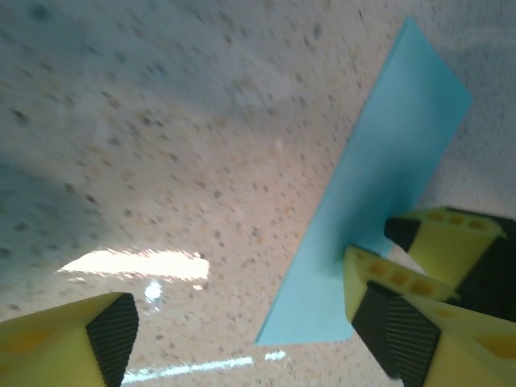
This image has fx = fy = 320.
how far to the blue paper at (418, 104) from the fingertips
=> The blue paper is 15.8 centimetres away.
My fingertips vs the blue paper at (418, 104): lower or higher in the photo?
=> In the photo, the fingertips appear lower than the blue paper at (418, 104).
